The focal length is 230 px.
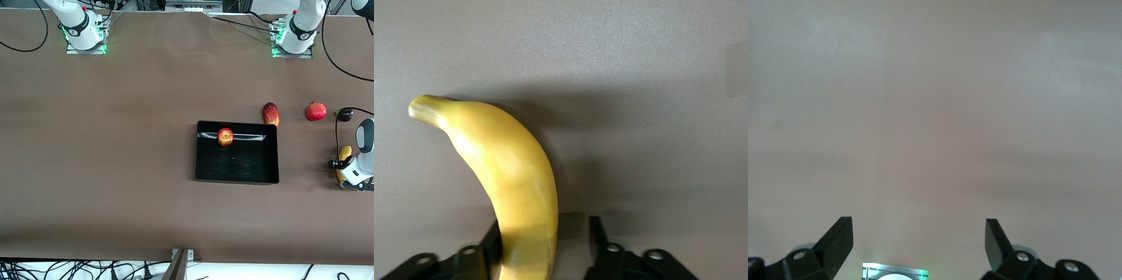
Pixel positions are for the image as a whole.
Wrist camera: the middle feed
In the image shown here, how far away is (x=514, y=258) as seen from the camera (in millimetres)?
129

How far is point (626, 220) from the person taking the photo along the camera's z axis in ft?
0.511

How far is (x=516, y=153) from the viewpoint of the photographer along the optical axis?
12.2 centimetres

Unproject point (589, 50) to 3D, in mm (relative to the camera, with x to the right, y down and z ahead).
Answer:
(15, -53, 129)

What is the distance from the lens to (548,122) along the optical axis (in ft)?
0.465

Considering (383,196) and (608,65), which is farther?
(383,196)

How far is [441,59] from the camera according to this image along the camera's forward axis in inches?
5.37

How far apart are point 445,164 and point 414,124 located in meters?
0.033

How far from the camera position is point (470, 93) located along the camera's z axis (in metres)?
0.141

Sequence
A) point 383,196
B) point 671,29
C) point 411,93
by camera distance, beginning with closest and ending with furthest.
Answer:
1. point 671,29
2. point 411,93
3. point 383,196

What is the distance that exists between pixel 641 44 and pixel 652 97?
0.101ft

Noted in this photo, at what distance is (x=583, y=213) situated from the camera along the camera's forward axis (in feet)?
0.515

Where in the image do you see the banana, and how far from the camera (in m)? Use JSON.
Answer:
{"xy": [511, 187], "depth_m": 0.121}

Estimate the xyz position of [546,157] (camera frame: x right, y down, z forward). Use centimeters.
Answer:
(-1.0, 0.9, 13.8)

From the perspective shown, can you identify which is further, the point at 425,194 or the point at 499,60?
the point at 425,194

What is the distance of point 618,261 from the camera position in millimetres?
102

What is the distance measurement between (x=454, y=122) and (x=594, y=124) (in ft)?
0.267

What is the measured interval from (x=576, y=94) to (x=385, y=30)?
0.396ft
